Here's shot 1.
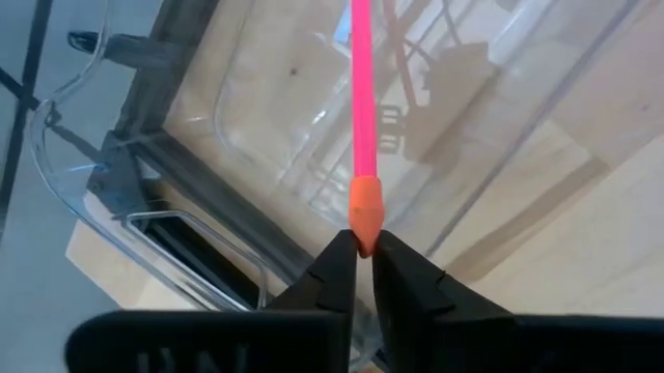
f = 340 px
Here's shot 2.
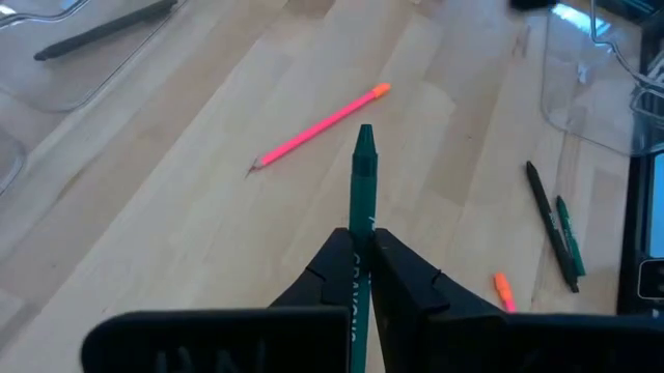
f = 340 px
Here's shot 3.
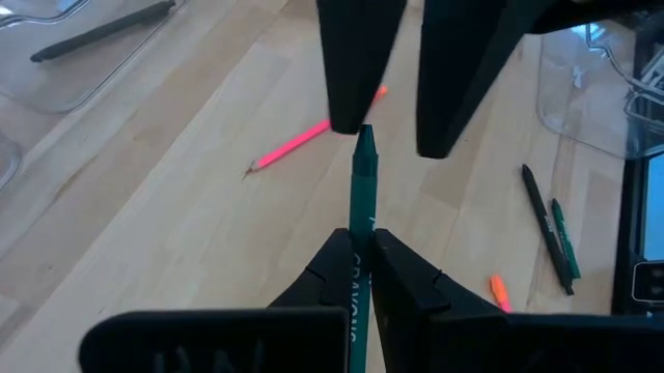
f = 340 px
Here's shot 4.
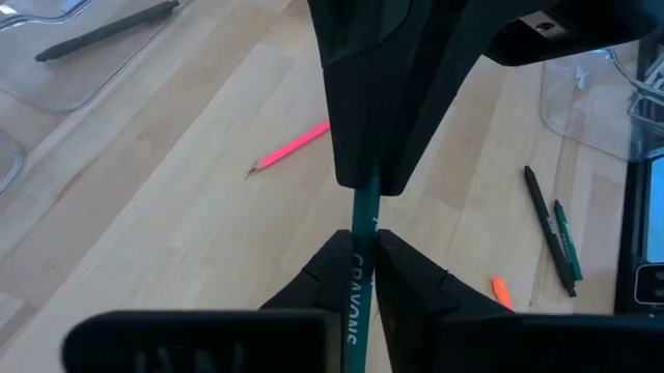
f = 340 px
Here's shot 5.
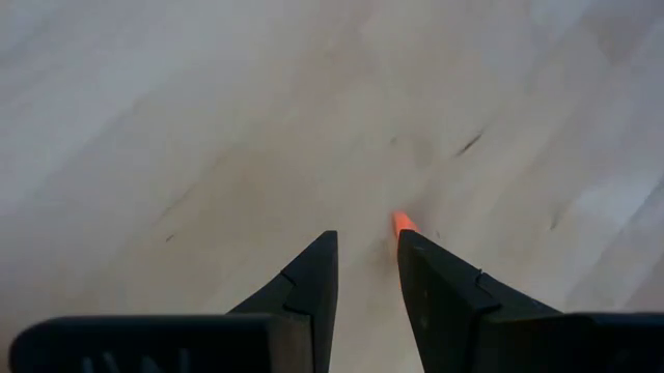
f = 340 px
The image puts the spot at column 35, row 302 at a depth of sixteen centimetres.
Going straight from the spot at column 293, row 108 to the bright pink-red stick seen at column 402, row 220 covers nine centimetres.
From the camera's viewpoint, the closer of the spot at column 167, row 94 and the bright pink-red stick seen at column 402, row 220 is the spot at column 167, row 94.
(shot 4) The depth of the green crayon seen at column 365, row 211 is ten centimetres.
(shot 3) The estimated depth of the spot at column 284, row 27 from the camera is forty centimetres.
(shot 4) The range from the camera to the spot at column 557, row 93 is forty-five centimetres.
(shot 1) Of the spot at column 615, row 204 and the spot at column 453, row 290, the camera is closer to the spot at column 453, row 290.
